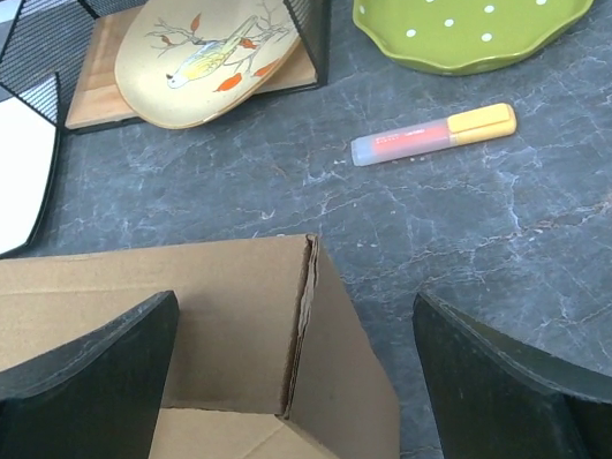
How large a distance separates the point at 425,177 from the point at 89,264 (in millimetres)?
240

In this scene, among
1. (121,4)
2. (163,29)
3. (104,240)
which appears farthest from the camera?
(121,4)

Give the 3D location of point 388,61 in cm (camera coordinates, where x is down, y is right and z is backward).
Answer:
(-14.2, 7.0, -38.4)

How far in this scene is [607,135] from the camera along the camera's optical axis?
0.301 metres

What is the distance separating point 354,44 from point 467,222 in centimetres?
19.6

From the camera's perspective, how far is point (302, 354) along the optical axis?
0.130 metres

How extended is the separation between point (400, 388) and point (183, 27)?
394mm

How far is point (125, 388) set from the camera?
0.102m

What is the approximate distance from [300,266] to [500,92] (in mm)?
275

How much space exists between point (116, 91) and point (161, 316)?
0.409 m

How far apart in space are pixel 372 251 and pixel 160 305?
0.704ft

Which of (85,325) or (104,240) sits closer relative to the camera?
(85,325)

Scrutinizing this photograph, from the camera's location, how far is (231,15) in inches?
17.13

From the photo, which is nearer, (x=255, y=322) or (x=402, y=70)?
(x=255, y=322)

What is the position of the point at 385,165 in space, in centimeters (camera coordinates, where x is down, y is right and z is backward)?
(-4.9, 6.1, -34.8)

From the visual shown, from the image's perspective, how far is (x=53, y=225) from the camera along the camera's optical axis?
44.9 centimetres

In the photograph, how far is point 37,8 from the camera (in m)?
0.623

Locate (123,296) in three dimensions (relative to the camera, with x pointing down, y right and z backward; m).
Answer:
(0.024, -0.066, -0.161)

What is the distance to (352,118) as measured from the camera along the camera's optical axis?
375 millimetres

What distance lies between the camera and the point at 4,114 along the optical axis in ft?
1.705

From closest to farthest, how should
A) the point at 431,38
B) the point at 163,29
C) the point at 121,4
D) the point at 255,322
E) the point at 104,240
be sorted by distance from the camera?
the point at 255,322 → the point at 431,38 → the point at 104,240 → the point at 163,29 → the point at 121,4

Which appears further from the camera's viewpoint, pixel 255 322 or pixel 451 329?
pixel 255 322

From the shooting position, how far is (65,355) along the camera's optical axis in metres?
0.091
